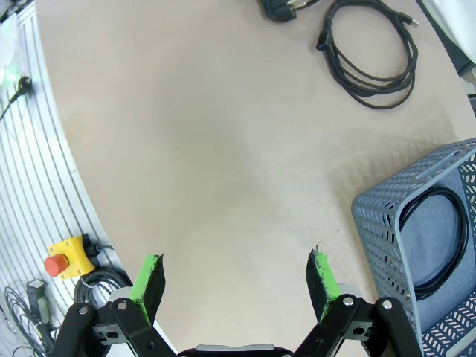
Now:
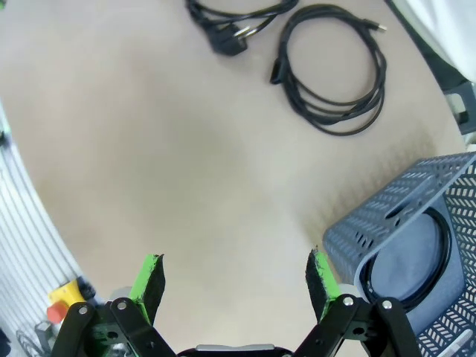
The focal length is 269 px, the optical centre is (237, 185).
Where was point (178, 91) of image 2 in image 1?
[228, 45]
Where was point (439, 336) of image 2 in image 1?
[451, 330]
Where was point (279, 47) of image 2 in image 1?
[323, 23]
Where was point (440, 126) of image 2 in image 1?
[462, 119]
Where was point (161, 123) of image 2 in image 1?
[208, 71]
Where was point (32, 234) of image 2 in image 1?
[43, 185]
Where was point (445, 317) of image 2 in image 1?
[457, 313]
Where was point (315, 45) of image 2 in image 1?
[356, 27]
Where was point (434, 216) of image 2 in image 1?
[454, 202]
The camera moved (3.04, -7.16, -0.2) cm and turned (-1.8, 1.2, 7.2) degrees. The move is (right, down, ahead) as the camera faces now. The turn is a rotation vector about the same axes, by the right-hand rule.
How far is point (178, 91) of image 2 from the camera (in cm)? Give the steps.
Same point in image 1: (228, 45)
Lens distortion: too large to triangulate
Depth ~ 31.2 cm
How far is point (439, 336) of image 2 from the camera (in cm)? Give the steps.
Same point in image 1: (451, 330)
Lens distortion: too large to triangulate
Depth ~ 30.2 cm
